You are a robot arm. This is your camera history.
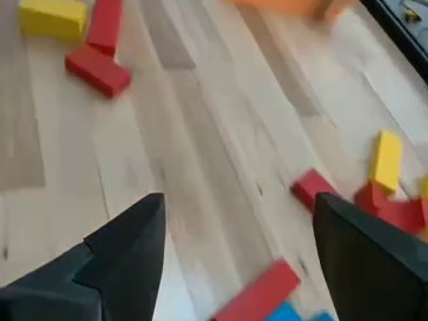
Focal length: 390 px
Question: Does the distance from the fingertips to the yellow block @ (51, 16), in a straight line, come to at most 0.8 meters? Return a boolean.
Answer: True

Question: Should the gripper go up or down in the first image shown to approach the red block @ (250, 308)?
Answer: Down

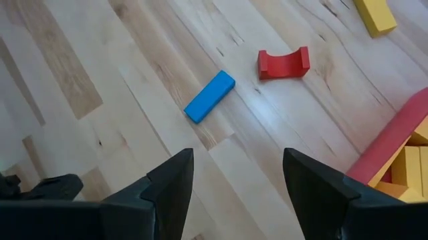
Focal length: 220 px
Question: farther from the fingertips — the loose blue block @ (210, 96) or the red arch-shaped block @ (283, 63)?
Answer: The red arch-shaped block

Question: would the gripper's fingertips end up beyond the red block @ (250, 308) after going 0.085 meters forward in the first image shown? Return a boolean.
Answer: False

